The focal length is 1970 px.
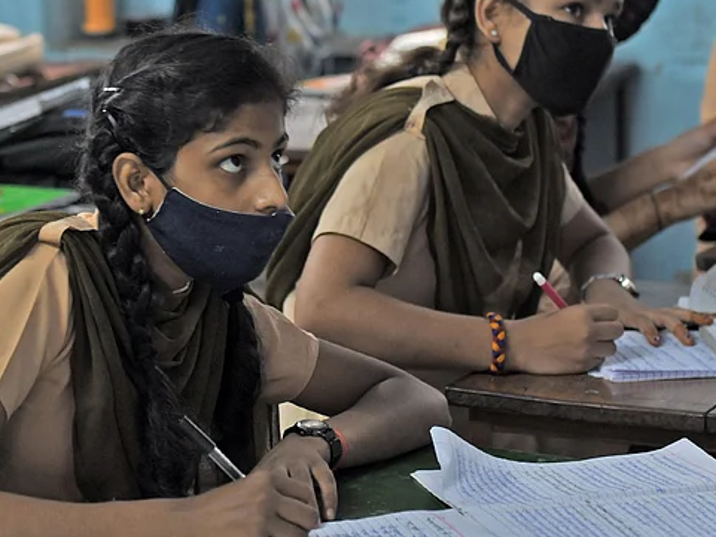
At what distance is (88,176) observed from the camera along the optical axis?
6.94 ft

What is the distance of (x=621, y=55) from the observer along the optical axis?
5.54 m

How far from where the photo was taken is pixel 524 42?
2861 mm

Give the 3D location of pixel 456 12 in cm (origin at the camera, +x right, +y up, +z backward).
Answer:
(14, 38, -293)

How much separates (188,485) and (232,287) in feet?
0.72

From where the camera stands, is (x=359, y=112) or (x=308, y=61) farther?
(x=308, y=61)

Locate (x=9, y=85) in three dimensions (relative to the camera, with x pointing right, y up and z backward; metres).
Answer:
(-1.01, 0.53, -5.68)

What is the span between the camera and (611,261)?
316cm

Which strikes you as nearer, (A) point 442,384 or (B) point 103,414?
(B) point 103,414

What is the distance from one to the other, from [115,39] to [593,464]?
4598mm

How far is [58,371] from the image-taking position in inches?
80.9

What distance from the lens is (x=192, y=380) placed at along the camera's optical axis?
218 cm

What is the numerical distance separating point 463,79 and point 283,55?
69 centimetres

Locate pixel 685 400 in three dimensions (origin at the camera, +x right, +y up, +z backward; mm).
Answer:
(398, -161, -2471)

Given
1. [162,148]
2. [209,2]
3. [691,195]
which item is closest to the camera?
[162,148]

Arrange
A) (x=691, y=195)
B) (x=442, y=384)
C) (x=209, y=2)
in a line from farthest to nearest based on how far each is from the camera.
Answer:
(x=209, y=2)
(x=691, y=195)
(x=442, y=384)

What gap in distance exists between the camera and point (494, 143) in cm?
291

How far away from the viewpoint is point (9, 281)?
6.62 ft

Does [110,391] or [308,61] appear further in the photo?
[308,61]

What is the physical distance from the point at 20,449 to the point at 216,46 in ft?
1.55

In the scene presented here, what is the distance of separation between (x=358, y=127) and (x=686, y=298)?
0.56 metres

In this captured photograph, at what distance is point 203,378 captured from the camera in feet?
7.16

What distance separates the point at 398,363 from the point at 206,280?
1.99 ft
